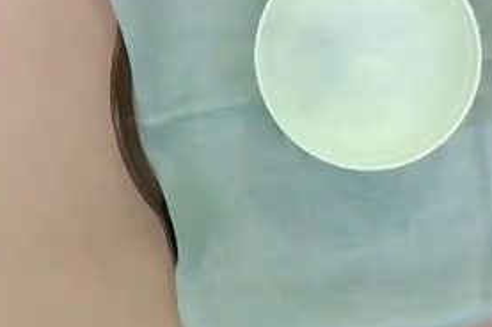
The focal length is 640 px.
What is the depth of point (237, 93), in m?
0.369
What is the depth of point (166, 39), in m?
0.360
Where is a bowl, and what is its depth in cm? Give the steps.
Location: (366, 38)
Endpoints: (254, 55), (480, 55)
Size in the image = 480 - 254 = 226 px
True size ≈ 12.0 cm
Distance = focal length * true size / size in the image = 640 * 12.0 / 226 = 34.0 cm
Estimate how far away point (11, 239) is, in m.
0.391
